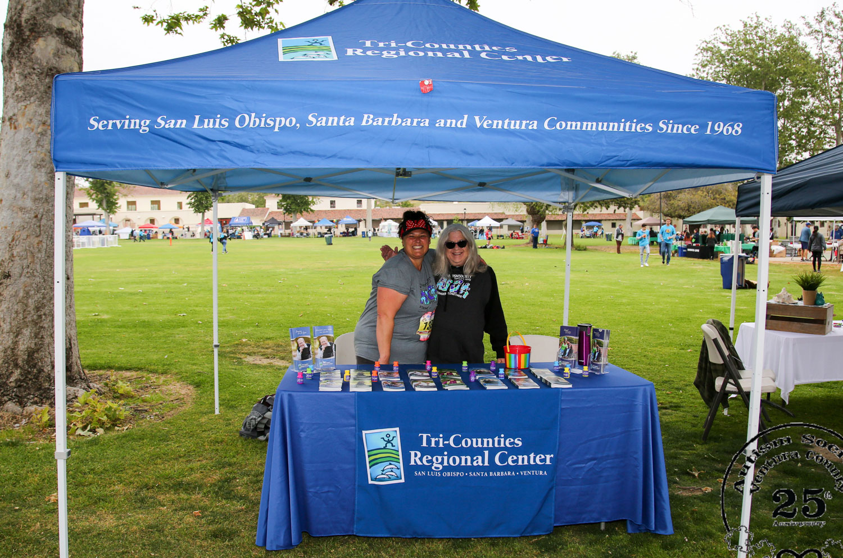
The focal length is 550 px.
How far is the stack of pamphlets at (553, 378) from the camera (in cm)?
314.6
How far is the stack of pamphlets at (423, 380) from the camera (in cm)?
309.0
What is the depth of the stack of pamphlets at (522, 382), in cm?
308.4
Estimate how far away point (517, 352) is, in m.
3.396
